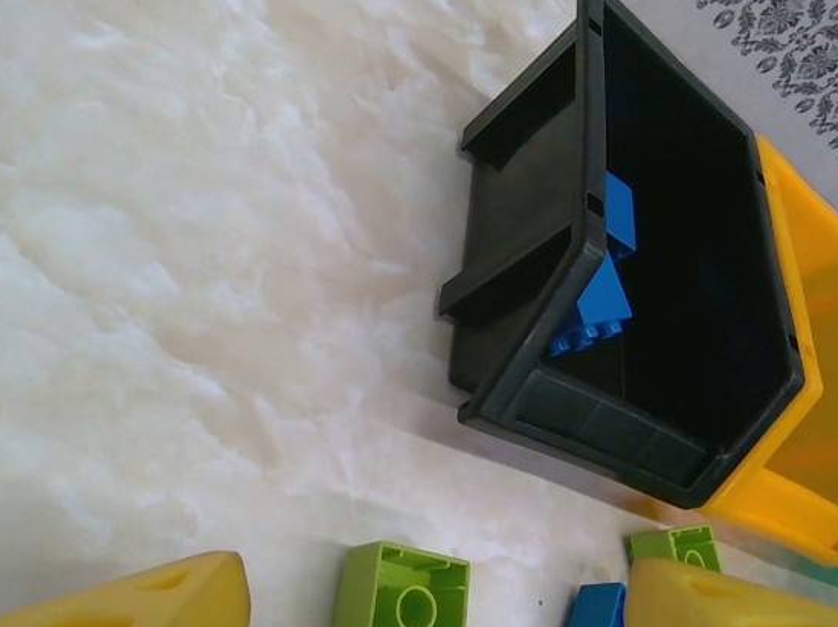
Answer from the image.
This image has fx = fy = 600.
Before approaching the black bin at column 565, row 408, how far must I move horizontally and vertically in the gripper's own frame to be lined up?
right: 1.7in, down: 1.2in

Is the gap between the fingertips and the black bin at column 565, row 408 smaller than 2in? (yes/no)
no

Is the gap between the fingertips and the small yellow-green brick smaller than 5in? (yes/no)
yes

